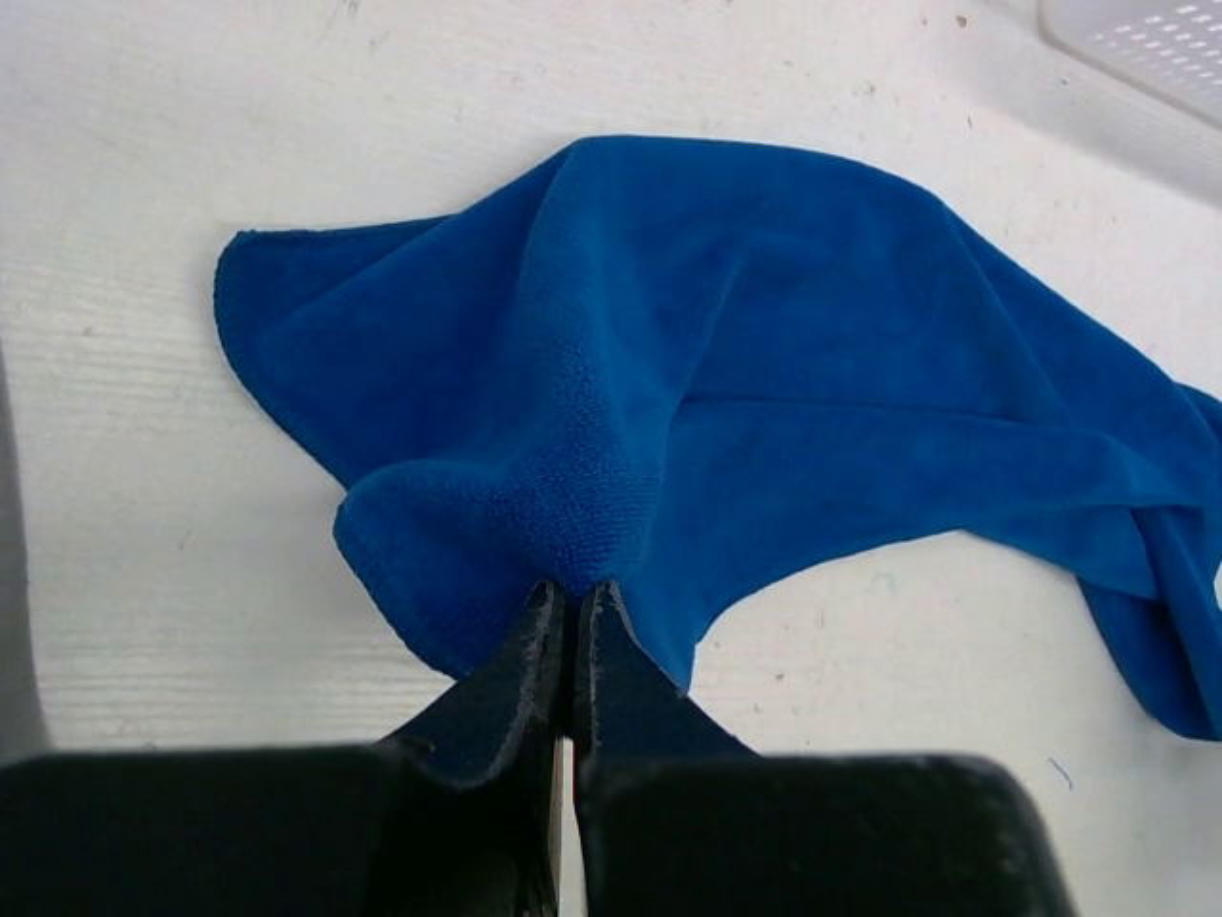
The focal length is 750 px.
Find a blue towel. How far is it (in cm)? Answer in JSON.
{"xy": [690, 371], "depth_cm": 27.6}
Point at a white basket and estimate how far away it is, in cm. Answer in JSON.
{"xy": [1159, 46], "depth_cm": 34.5}
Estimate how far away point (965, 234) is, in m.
0.33
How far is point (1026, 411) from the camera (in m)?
0.34
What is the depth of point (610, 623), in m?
0.11
